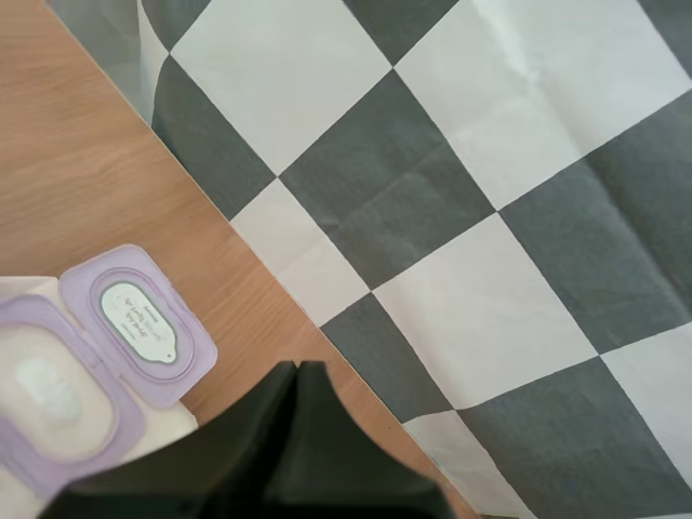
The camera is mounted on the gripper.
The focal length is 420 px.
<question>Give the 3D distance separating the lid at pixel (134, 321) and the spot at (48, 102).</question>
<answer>24.9 cm</answer>
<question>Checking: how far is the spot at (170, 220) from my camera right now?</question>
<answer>41.5 cm</answer>
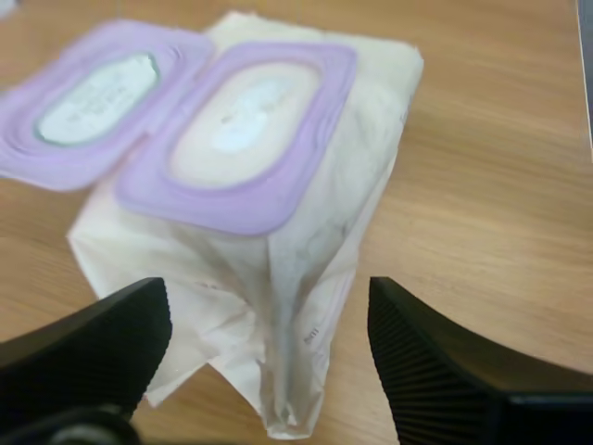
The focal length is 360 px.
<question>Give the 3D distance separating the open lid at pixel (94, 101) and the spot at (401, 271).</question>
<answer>17.0 cm</answer>
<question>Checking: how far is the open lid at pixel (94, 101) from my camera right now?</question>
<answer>15.5 cm</answer>
